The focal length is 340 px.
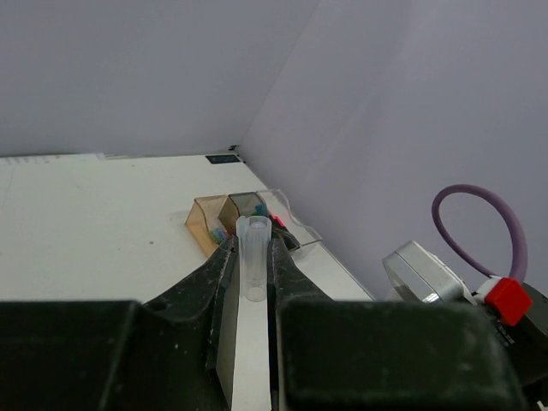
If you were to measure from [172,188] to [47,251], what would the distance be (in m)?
0.278

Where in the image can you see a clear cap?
(254,261)

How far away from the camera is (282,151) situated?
913 millimetres

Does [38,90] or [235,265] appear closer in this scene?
[235,265]

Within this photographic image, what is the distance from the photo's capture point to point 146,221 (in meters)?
0.598

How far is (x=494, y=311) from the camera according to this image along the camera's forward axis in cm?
17.3

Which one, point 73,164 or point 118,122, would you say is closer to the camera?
point 73,164

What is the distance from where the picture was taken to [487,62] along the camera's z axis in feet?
1.997

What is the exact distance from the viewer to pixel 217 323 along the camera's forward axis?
0.073 meters

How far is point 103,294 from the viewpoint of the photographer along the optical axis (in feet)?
1.510

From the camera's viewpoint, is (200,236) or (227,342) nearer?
(227,342)

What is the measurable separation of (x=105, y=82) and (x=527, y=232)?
2.660 ft

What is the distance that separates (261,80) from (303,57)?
0.387ft

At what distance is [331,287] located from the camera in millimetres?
724

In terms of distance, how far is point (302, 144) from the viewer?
87.2cm

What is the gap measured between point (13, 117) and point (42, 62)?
10.5 cm

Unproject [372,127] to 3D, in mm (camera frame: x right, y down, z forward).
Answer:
(236, -184, 758)

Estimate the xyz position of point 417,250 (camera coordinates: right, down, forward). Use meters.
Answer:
(0.088, 0.024, 0.195)
